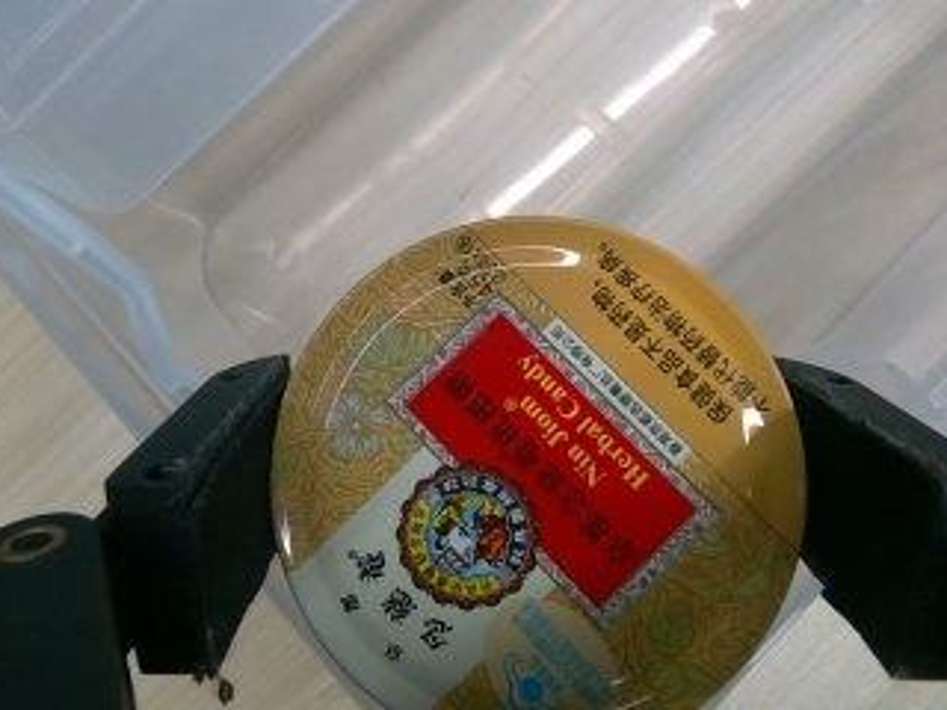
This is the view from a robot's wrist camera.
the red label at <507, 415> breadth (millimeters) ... 14
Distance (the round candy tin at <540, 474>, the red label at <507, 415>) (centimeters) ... 0.8
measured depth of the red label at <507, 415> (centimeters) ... 7.9
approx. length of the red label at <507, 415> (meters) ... 0.034
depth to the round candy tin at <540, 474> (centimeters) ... 7.9
